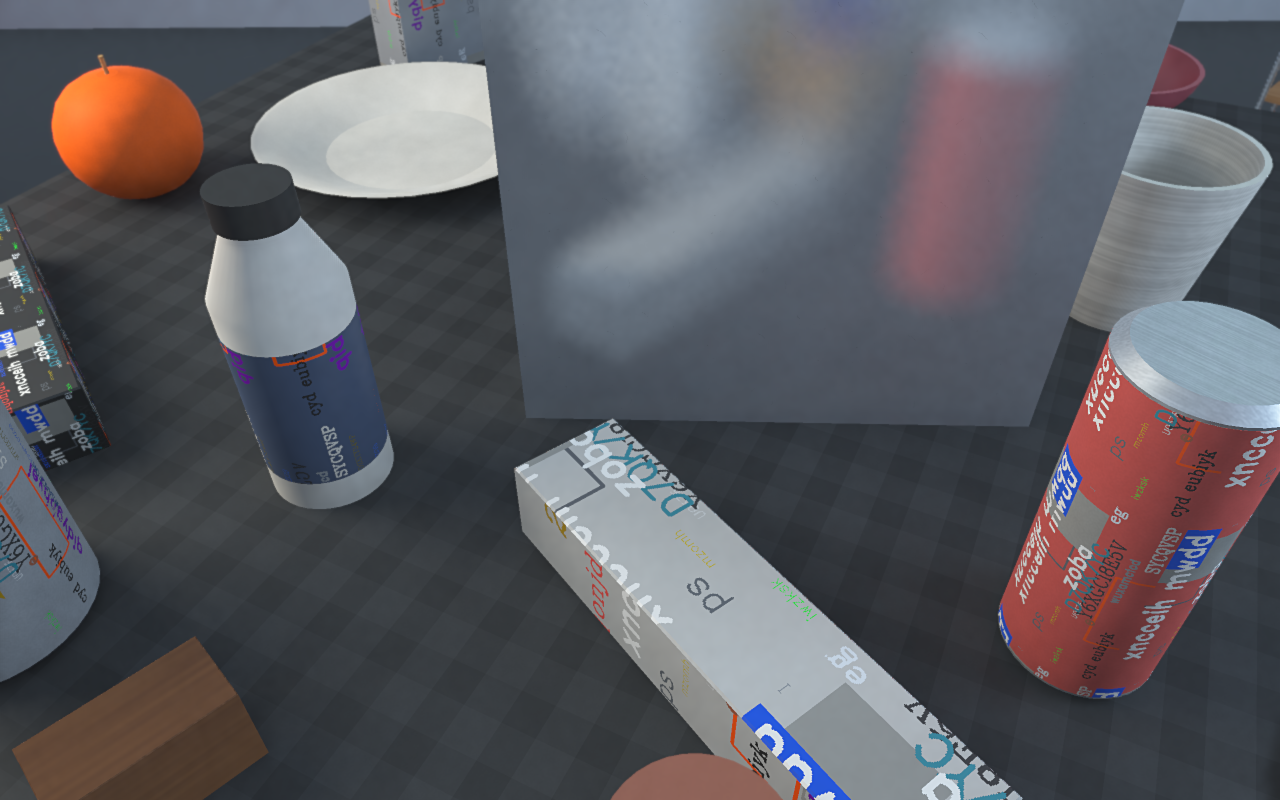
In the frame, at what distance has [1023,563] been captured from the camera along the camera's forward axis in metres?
0.321

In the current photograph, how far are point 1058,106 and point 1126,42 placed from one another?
0.090ft

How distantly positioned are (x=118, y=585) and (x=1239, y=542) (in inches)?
17.28

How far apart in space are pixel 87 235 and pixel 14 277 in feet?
0.340

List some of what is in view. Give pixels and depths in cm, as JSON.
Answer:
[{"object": "cup", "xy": [1165, 218], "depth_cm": 42.5}, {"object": "plate", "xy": [384, 131], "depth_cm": 64.3}]

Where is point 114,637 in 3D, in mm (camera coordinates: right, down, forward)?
(-192, 87, 346)

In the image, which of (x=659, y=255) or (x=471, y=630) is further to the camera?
(x=659, y=255)

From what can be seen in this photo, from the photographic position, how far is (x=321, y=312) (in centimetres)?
33.8

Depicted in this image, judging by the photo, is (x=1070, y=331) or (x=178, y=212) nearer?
(x=1070, y=331)

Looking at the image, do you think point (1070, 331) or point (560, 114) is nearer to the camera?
point (560, 114)

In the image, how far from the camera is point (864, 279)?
0.378 m

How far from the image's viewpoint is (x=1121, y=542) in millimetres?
275

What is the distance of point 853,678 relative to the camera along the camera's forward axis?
289mm

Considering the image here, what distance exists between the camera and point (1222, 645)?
0.341 meters

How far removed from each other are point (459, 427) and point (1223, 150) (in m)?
0.390

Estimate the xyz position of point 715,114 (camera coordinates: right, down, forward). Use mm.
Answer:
(27, -101, 334)

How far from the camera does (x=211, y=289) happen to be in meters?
0.335

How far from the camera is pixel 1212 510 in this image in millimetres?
258
